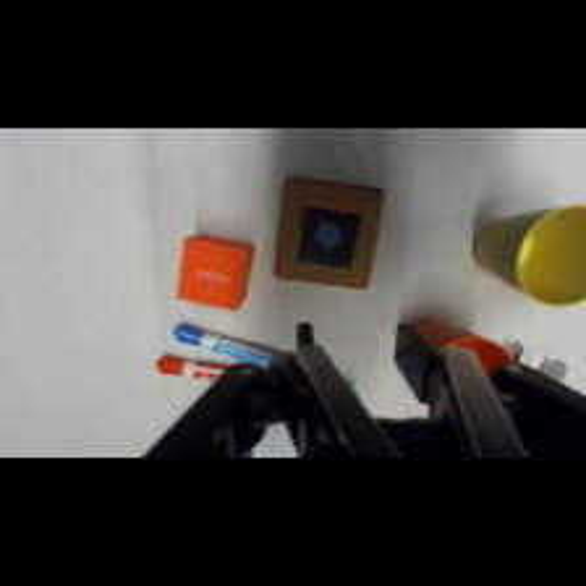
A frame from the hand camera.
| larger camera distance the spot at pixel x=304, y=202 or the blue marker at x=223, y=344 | blue marker at x=223, y=344 |
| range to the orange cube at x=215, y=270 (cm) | 28.1 |
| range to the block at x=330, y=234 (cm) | 28.7 |
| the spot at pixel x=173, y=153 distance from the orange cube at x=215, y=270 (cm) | 12.7 |
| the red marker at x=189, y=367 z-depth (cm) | 34.4 |
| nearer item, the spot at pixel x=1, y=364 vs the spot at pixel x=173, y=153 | spot at pixel x=173, y=153 |
